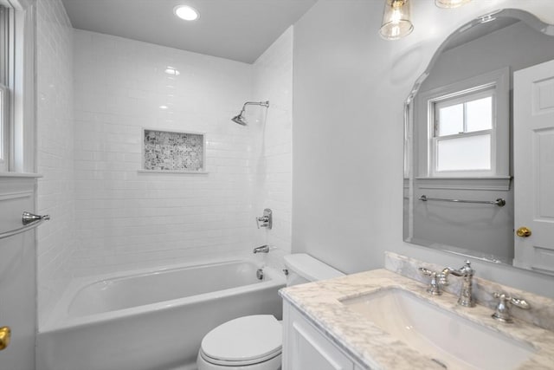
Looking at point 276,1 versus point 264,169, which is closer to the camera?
point 276,1

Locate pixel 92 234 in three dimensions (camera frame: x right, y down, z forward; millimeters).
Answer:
(-1666, 445, 2268)

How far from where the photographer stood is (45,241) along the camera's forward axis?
5.05ft

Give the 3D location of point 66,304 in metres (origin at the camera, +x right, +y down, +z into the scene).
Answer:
(-1.44, 0.82, 1.72)

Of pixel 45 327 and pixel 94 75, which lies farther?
pixel 94 75

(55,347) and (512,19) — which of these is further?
(55,347)

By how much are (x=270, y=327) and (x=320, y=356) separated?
2.82 feet

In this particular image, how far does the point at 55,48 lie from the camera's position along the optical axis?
5.69ft

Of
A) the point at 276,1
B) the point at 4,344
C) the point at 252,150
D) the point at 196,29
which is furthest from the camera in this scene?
the point at 252,150

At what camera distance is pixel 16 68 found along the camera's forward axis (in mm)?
1239

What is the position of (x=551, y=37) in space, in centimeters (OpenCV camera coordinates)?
(83, -44, 76)

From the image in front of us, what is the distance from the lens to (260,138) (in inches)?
106

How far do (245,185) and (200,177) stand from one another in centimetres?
51

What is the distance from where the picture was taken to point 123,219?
2.38 metres

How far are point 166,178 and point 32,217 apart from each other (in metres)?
1.39

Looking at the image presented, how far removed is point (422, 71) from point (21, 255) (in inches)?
81.4

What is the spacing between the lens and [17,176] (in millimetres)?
1042

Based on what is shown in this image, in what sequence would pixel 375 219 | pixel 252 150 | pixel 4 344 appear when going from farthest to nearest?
pixel 252 150 > pixel 375 219 > pixel 4 344

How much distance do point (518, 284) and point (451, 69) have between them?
816 mm

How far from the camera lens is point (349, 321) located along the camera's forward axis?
2.47 ft

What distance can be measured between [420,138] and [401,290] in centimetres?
66

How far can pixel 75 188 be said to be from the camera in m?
2.21

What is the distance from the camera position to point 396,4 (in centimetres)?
104
